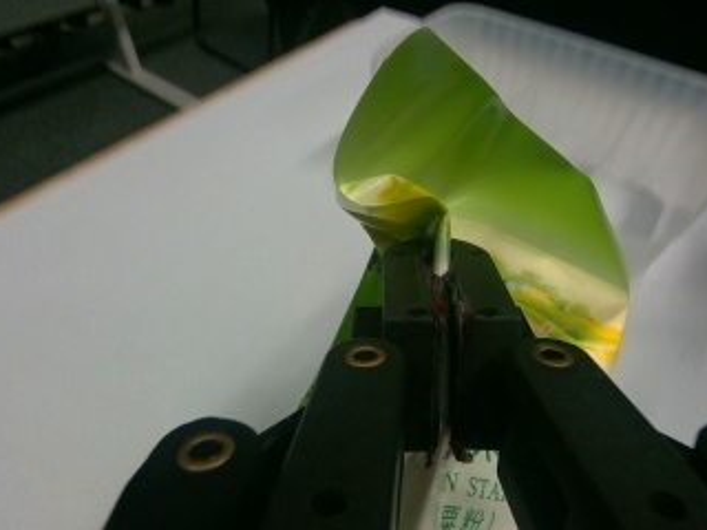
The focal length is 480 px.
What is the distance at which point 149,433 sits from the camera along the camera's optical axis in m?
0.252

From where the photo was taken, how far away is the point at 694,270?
0.319 meters

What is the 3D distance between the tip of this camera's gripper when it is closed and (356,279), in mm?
205

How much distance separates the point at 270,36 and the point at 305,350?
5.071 ft

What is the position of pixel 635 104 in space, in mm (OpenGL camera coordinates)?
(213, 121, -346)

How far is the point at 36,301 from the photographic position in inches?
12.12

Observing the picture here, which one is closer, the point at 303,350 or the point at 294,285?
the point at 303,350

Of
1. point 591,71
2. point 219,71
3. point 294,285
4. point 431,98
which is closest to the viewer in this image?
point 431,98

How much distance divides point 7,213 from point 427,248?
36.4 cm

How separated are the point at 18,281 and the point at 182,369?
0.133m

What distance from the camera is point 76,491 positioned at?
23.4cm

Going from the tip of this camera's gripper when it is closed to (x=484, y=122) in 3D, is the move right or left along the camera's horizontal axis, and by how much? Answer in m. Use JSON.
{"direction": "right", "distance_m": 0.021}

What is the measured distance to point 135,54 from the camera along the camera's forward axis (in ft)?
5.379

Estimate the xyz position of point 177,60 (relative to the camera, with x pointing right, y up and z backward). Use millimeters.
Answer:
(-628, 735, -1764)

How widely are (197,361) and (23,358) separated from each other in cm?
9.7

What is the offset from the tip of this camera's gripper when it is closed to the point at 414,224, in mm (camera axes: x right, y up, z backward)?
(-2, 18, -9)

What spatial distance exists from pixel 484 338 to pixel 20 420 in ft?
0.893

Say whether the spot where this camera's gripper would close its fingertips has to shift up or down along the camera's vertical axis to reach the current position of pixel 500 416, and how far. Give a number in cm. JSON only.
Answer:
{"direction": "down", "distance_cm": 1.8}

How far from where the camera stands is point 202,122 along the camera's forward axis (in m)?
0.436

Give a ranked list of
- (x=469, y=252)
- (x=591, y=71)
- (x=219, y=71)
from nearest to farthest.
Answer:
(x=469, y=252) → (x=591, y=71) → (x=219, y=71)

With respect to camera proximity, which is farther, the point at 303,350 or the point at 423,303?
the point at 303,350

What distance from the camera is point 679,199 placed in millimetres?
358

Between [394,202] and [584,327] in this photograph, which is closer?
[394,202]

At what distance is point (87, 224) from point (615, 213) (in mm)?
392

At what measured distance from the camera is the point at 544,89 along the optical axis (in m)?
0.382

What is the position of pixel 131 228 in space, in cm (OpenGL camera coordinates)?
(-15.6, 2.6, -34.9)

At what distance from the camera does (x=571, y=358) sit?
7.0 centimetres
